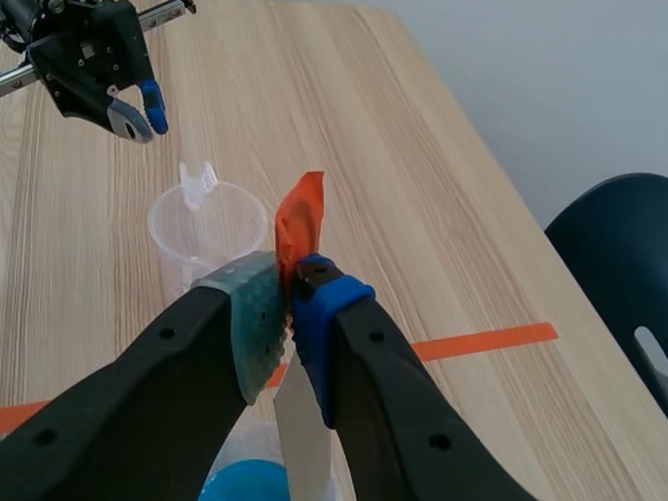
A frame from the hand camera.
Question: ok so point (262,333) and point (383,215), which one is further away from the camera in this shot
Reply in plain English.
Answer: Comparing point (262,333) with point (383,215), the object at greater depth is point (383,215).

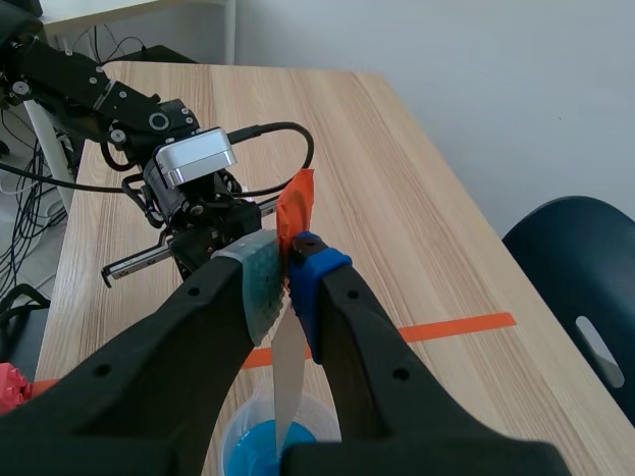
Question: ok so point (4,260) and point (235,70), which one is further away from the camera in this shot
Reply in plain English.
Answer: Comparing point (4,260) with point (235,70), the object at greater depth is point (4,260).

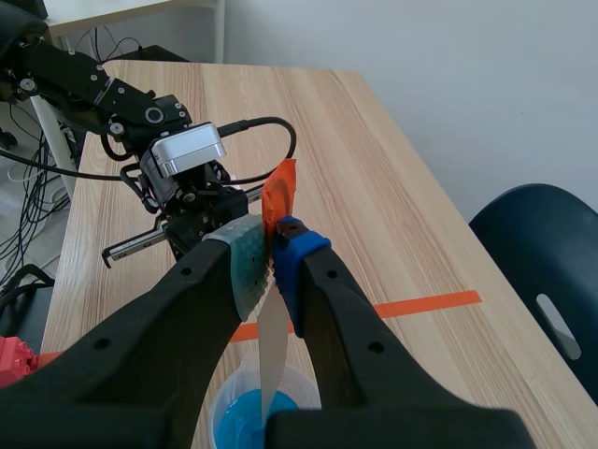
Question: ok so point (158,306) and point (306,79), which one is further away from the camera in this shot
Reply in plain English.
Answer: Comparing point (158,306) with point (306,79), the object at greater depth is point (306,79).

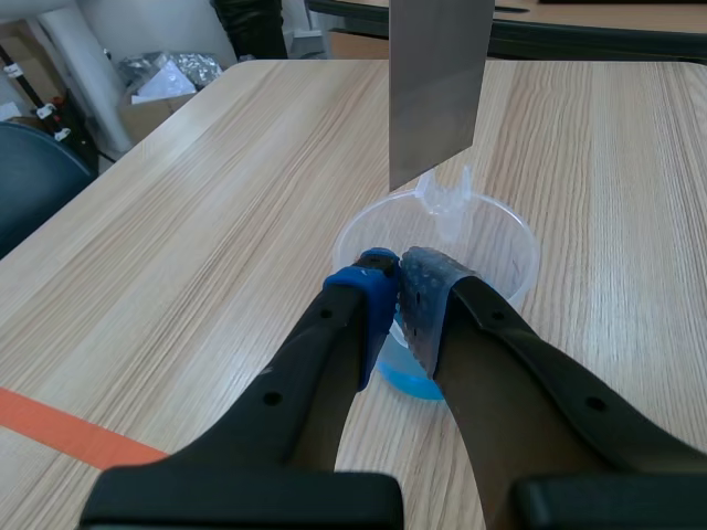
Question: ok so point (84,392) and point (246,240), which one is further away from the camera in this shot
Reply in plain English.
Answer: Comparing point (84,392) with point (246,240), the object at greater depth is point (246,240).

